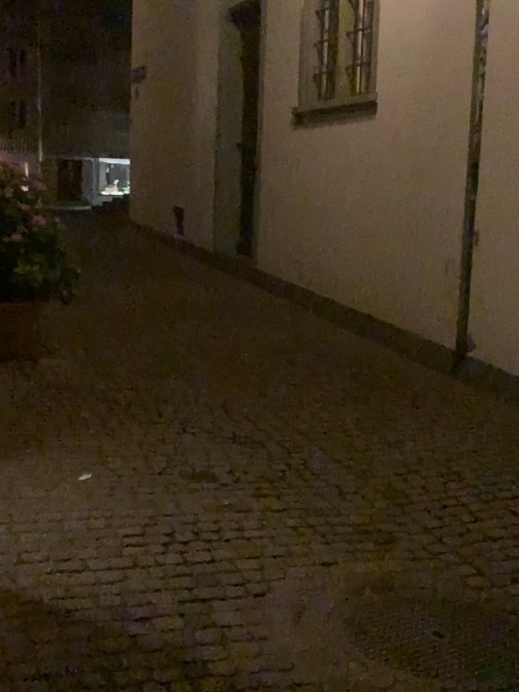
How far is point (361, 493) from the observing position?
4985 millimetres

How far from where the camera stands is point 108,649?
11.2ft

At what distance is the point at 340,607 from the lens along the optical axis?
12.7 ft

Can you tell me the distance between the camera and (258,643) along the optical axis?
3.54 meters

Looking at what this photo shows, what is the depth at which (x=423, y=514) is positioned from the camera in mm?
4769
